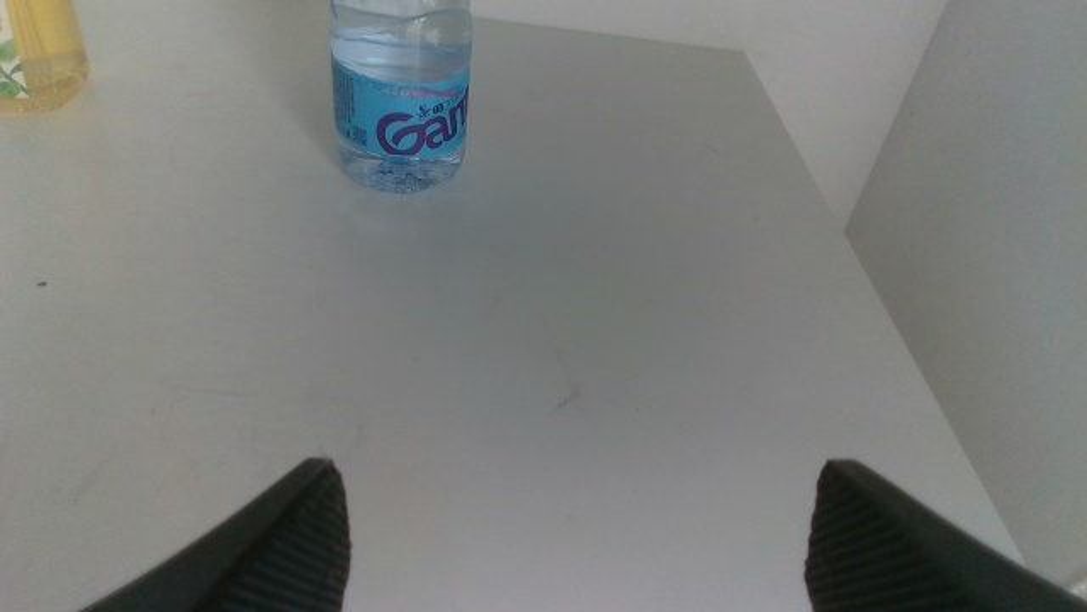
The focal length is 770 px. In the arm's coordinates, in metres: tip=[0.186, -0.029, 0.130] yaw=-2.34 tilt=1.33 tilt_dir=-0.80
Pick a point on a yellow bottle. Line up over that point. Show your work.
Yellow bottle: pixel (43, 53)
Going straight down, the gripper lands: below the image
Gap right in the image ≈ -0.265 m
Gap up in the image ≈ 0.325 m
Image right, in the arm's axes = (cos(yaw), sin(yaw)) = (cos(-2.34), sin(-2.34)) = (-0.696, -0.718)
Image up, in the arm's axes = (-sin(yaw), cos(yaw)) = (0.718, -0.696)
Move = gap right × image right + gap up × image up = -0.265 × (-0.696, -0.718) + 0.325 × (0.718, -0.696) = (0.418, -0.036) m
Target = tip + move = (0.186, -0.029) + (0.418, -0.036) = (0.604, -0.065) m
Distance to move = √(0.418² + (-0.036)²) = 0.420 m
Lined up to begin with (within 0.02 m)? 0.420 ≥ 0.02, so no
